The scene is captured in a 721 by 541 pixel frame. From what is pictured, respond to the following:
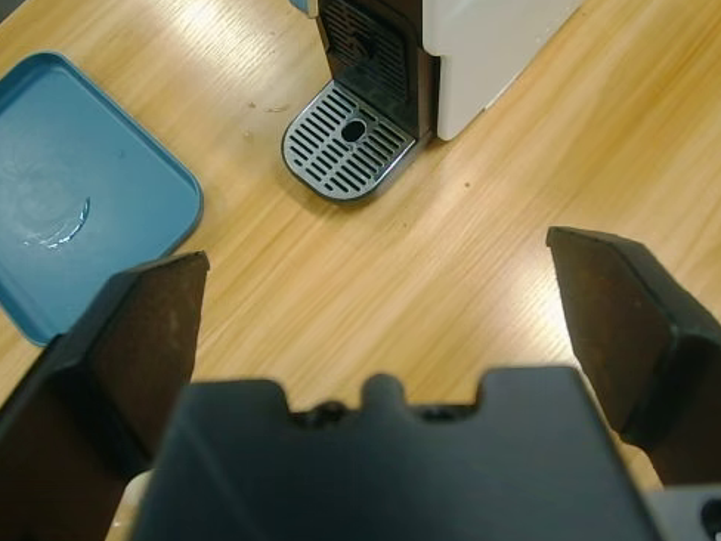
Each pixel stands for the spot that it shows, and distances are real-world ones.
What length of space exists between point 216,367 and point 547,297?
239 millimetres

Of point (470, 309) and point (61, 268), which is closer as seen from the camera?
point (470, 309)

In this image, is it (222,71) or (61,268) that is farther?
(222,71)

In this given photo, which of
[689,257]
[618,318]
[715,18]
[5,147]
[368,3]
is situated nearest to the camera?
[618,318]

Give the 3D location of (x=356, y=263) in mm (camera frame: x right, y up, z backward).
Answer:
(-3, 5, -323)

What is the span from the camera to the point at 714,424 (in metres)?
0.069

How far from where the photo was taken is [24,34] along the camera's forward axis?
0.422 meters

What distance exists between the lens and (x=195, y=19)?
401 mm

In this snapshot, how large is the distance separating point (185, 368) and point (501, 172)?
0.281m

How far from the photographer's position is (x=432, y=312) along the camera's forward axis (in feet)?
1.005

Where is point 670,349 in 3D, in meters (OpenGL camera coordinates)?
(0.053, -0.014, -0.073)

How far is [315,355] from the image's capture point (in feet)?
1.016

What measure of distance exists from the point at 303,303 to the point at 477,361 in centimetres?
13.0

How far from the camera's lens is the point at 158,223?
13.80 inches

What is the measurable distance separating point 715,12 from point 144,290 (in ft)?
1.507

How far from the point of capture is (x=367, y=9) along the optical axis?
23.8 centimetres

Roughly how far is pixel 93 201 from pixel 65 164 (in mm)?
46

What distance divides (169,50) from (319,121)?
173 mm

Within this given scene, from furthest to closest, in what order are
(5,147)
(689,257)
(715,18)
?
(5,147) → (715,18) → (689,257)

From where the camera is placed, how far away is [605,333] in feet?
0.309

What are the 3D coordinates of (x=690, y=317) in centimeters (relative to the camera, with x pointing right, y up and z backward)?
(5.8, -0.8, -7.4)

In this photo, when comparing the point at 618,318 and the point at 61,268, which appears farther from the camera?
the point at 61,268

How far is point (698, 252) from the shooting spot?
292 millimetres
